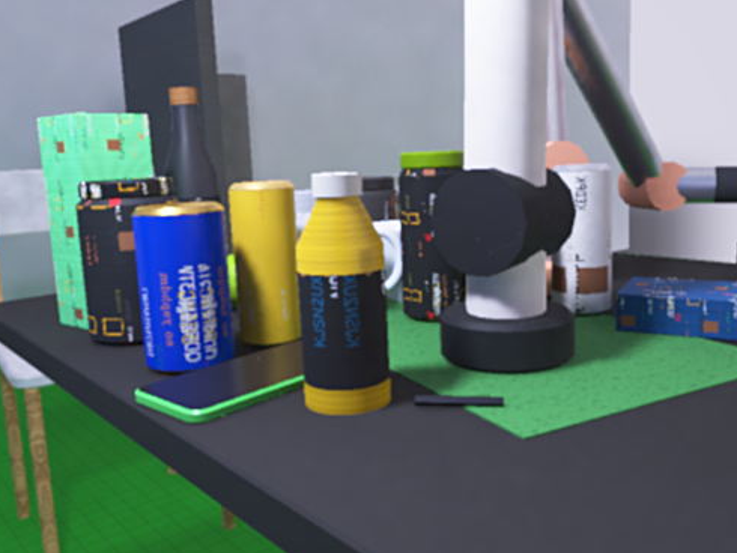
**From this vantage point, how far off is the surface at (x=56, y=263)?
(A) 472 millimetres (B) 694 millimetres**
(B)

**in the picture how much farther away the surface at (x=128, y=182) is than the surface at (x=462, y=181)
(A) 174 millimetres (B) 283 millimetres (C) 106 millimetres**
(C)

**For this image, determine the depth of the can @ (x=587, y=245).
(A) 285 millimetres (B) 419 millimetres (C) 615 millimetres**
(C)

